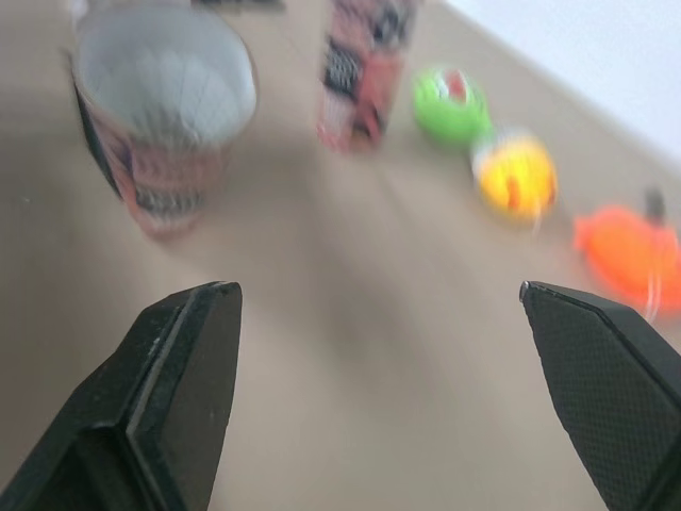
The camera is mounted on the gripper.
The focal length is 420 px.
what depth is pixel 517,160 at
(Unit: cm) The range from the camera to pixel 517,160 is 35.8cm.
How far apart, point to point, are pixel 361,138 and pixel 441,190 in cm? The vector from pixel 361,138 to pixel 441,190 has a length of 8.7cm.
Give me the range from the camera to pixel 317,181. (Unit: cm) From the lens, pixel 317,181 is about 36.2cm away.
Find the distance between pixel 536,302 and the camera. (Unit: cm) From the look of it, pixel 536,302 is 9.7cm from the camera.
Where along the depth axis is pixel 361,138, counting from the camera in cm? The camera's distance to pixel 361,138 comes out to 38.3cm.
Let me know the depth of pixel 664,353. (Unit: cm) Pixel 664,353 is at a depth of 6.4cm.
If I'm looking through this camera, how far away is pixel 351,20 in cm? The camera sees pixel 351,20 at a depth of 31.6cm.
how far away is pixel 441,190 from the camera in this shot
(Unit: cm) From where the picture was taken, pixel 441,190 is about 38.3cm away.
